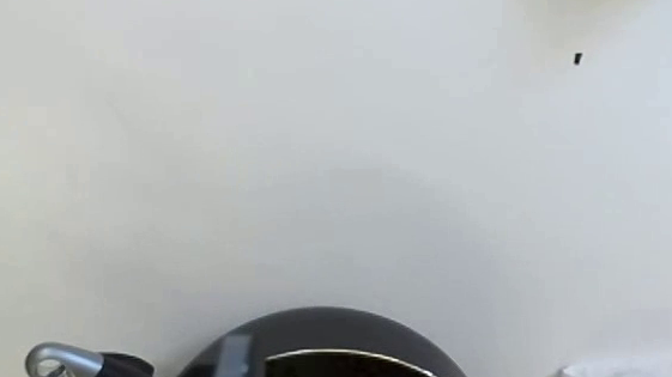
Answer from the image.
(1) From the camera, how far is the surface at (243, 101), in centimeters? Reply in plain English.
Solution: The distance between the lens and the surface at (243, 101) is 57.6 centimeters.
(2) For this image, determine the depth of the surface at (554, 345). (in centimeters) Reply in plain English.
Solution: In camera coordinates, the surface at (554, 345) has a depth of 61.7 centimeters.
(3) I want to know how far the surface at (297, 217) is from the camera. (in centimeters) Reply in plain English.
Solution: The surface at (297, 217) has a depth from the camera of 59.3 centimeters.
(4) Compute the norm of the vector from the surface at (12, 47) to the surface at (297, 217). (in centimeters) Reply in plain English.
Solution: Straight-line distance, the surface at (12, 47) to the surface at (297, 217): 21.0 centimeters.
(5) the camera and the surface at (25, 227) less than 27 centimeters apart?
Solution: no
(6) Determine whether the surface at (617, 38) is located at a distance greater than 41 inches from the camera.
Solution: no
